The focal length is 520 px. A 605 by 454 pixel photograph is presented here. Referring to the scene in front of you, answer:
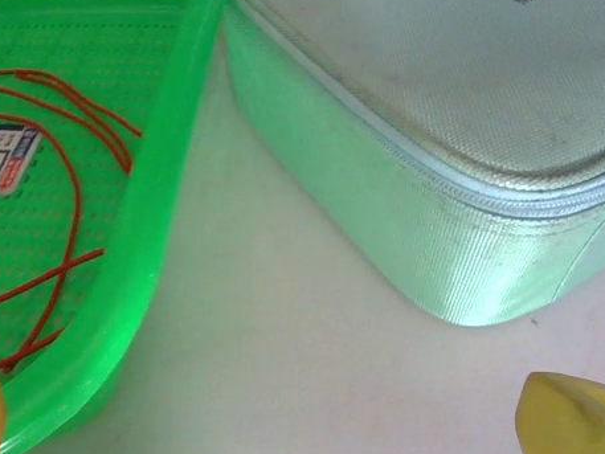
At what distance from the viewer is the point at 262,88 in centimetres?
25.4

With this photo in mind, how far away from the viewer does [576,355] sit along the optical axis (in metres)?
0.23

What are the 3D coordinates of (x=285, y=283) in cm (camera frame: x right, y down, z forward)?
(-0.9, 2.7, 24.6)

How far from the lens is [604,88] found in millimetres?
196

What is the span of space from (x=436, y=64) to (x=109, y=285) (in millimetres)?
149

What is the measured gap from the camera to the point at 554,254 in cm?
19.7

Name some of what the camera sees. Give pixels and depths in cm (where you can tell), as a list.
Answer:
- small printed label (0, 158): 28.4 cm
- red cables (70, 174)

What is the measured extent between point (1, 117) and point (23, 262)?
0.11 metres

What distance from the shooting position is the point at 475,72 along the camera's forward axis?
0.20m

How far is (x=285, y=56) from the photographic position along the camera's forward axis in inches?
8.45

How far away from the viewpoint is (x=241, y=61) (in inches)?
10.40

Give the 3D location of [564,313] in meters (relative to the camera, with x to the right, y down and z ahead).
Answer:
(0.115, 0.038, 0.242)

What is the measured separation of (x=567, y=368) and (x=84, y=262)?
0.22 meters

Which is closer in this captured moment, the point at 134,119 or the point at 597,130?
the point at 597,130

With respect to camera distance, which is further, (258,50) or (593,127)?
(258,50)

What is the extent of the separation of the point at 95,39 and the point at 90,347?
11.82 inches

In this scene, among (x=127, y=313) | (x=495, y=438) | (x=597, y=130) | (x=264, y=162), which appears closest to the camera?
(x=127, y=313)

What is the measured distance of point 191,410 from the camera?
0.689 ft
